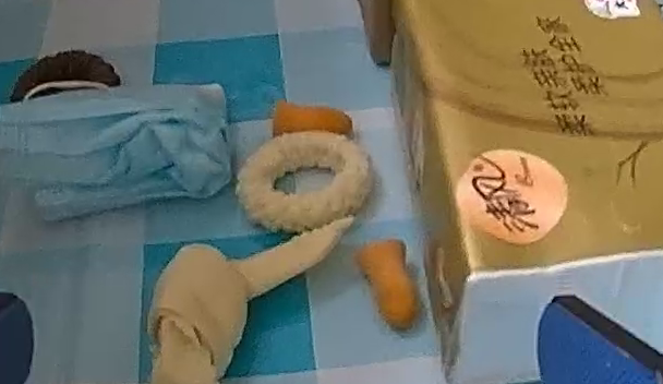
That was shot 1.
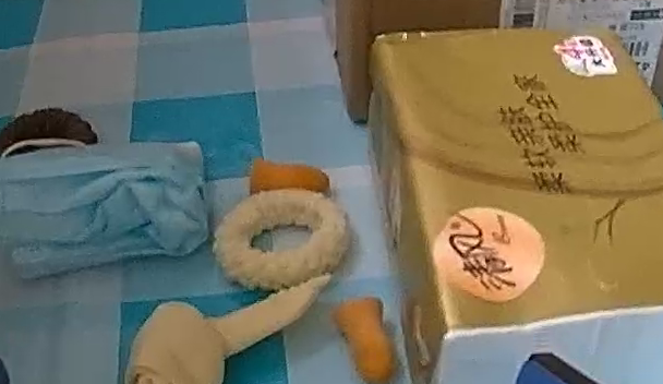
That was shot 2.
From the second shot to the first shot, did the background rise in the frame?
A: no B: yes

B

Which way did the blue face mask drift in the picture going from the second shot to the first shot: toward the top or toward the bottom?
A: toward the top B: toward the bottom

A

